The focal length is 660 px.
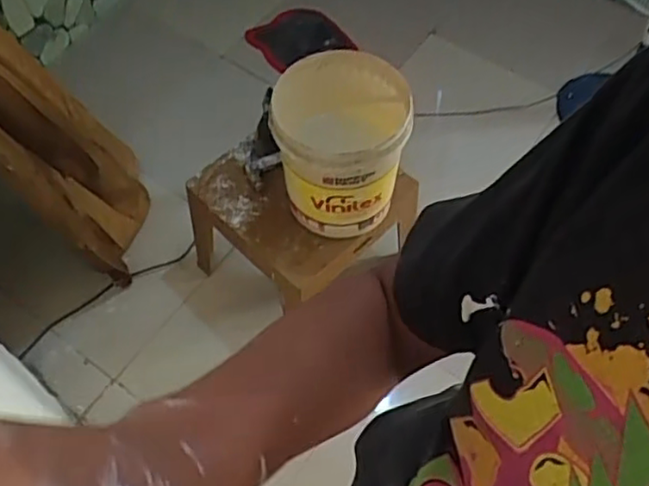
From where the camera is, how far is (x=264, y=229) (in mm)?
1650

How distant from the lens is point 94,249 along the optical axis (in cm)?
185.3

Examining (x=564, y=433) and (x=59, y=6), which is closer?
(x=564, y=433)

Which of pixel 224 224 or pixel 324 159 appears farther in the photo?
pixel 224 224

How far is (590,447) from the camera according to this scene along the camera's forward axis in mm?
273

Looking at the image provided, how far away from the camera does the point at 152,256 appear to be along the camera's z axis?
6.906 feet

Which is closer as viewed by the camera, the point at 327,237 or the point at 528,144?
the point at 327,237

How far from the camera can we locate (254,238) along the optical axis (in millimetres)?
1623

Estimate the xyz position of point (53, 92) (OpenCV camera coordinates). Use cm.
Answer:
(-70.3, -38.9, 170.7)

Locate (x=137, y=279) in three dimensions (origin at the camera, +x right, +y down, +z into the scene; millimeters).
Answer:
(-577, 113, 2042)

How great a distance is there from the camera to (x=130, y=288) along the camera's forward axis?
2.022 meters

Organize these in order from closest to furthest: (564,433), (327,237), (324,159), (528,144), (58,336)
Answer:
(564,433)
(324,159)
(327,237)
(58,336)
(528,144)

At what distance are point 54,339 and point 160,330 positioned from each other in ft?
0.994

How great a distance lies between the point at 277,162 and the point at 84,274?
65.7 centimetres

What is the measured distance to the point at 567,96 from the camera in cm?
223.5

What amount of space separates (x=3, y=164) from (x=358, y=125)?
2.510ft

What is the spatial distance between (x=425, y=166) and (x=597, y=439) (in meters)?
1.804

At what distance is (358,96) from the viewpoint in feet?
4.869

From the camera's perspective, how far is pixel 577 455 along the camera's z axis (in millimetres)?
281

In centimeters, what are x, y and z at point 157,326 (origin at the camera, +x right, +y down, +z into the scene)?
(-50.9, 25.3, 201.7)

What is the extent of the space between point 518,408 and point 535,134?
6.760ft

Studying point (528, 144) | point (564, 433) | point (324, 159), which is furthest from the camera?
point (528, 144)

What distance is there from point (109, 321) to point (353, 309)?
5.664 ft
